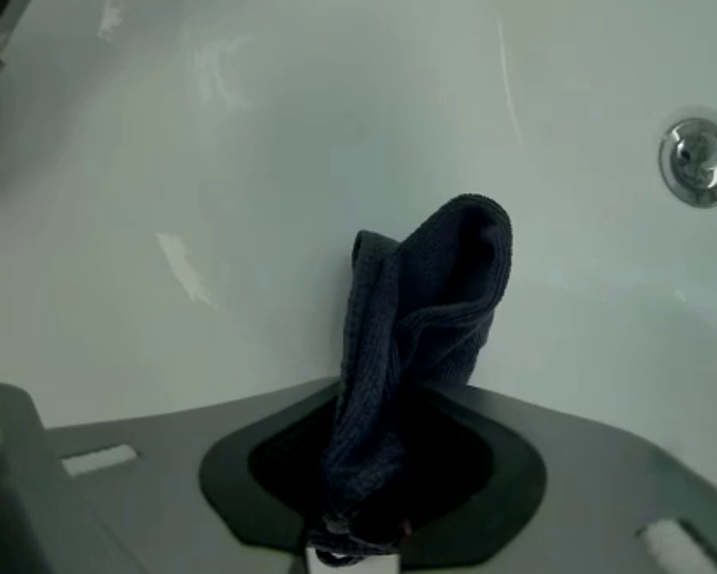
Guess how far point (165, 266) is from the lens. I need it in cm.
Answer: about 12.3 centimeters
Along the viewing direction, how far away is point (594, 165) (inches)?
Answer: about 5.2 inches
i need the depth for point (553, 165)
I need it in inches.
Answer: about 5.4 inches
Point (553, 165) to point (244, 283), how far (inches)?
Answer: about 8.3 inches
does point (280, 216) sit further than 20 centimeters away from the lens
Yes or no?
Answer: no
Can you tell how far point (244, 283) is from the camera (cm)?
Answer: about 13.3 centimeters
